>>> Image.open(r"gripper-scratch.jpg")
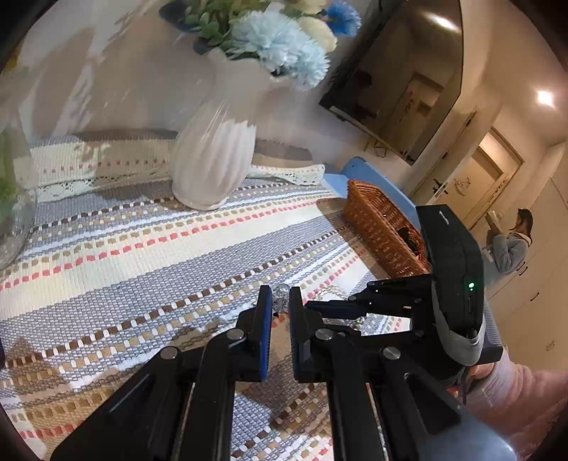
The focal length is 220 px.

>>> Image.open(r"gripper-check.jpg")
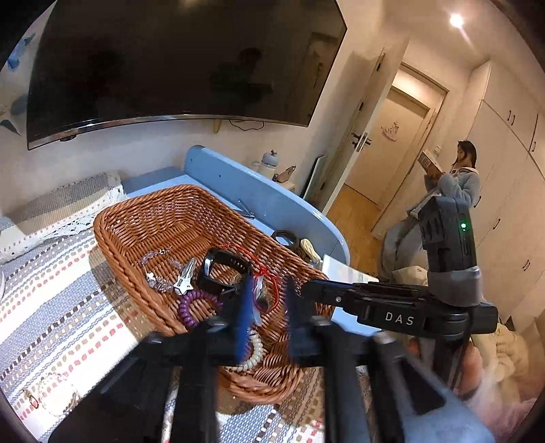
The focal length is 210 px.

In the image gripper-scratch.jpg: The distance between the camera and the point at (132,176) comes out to 8.5 inches.
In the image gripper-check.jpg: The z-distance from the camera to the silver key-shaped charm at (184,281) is 8.8 inches.
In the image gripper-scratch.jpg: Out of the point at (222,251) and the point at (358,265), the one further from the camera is the point at (358,265).
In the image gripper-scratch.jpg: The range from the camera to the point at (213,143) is 7.2 inches.
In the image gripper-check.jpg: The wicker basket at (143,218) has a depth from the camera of 10.3 inches.
